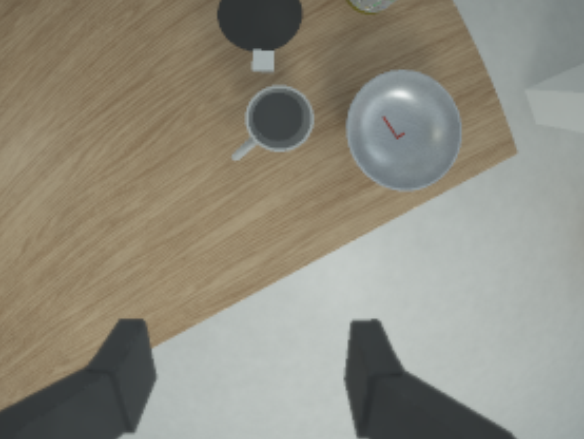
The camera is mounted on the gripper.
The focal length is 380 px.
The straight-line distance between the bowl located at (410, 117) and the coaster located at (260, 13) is 232 mm.
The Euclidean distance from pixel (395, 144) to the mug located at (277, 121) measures 157 mm.
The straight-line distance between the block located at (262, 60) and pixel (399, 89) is 174 mm.
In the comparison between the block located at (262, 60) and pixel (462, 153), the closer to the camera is the block located at (262, 60).
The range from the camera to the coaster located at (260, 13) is 441 mm.
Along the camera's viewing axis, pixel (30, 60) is 432 mm out.
